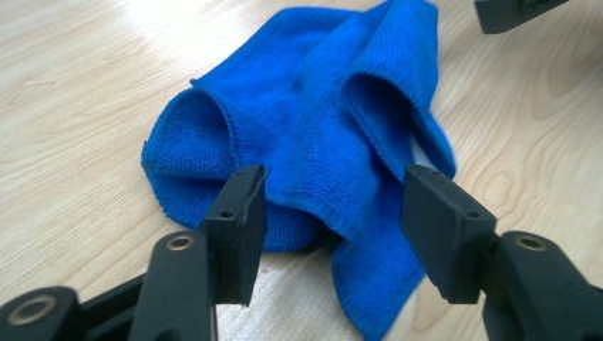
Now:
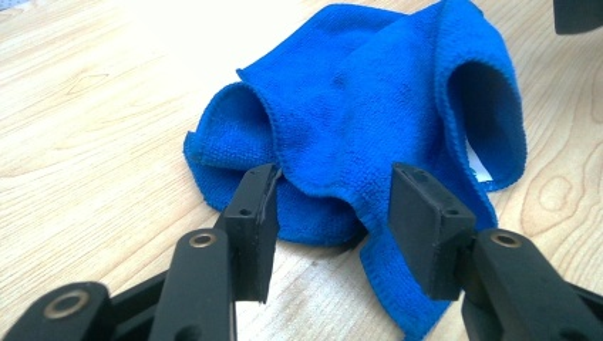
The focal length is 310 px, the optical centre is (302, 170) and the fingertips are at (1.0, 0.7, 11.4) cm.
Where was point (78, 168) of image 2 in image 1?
[20, 183]
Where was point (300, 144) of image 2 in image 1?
[260, 148]
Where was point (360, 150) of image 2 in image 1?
[320, 158]
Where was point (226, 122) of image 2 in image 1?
[183, 129]
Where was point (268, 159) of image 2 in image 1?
[225, 166]
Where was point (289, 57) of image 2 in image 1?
[245, 64]
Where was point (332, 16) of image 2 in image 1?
[285, 20]
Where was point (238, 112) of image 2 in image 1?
[194, 119]
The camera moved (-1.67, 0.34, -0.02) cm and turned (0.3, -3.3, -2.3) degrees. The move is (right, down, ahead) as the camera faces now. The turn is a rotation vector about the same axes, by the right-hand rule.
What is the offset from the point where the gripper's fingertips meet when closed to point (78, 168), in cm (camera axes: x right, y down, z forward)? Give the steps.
Same point in image 1: (20, 183)
Lens distortion: small
Corrected for the turn = (20, 183) rotated by (-0.3, 3.3, 2.3) degrees = (51, 174)
Parallax in x = 51 - 78 = -27 px
Pixels from centre = 51 - 302 = -251 px
Depth = (focal length · move right - pixels from centre · move ahead) / parallax = (310 · (-1.67) - (-251) · (-0.02)) / (-27) = (-517.7 - 5.02) / (-27) = -522.72 / (-27) = 19.4 cm
Right of the camera = (x - centre x) · depth / focal length = (78 - 302) · 19.4 / 310 = -14.0 cm
Down from the camera = (y - centre y) · depth / focal length = (168 - 170) · 19.4 / 310 = -0.1 cm
From the fingertips = (right, down, depth) - fingertips = (-14.0, -0.1, 19.4) - (1.0, 0.7, 11.4) = (-15.0, -0.8, 8.0) cm
Is that point where the fingertips would close? no
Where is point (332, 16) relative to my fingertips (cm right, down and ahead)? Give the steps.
Same point in image 1: (285, 20)
Lens distortion: small
Corrected for the turn = (285, 20) rotated by (-0.3, 3.3, 2.3) degrees = (309, 22)
Parallax in x = 309 - 332 = -23 px
Pixels from centre = 309 - 302 = 7 px
Depth = (focal length · move right - pixels from centre · move ahead) / parallax = (310 · (-1.67) - 7 · (-0.02)) / (-23) = (-517.7 - (-0.14)) / (-23) = -517.56 / (-23) = 22.5 cm
Right of the camera = (x - centre x) · depth / focal length = (332 - 302) · 22.5 / 310 = 2.2 cm
Down from the camera = (y - centre y) · depth / focal length = (16 - 170) · 22.5 / 310 = -11.2 cm
From the fingertips = (right, down, depth) - fingertips = (2.2, -11.2, 22.5) - (1.0, 0.7, 11.4) = (1.2, -11.9, 11.1) cm
Is that point where the fingertips would close? no
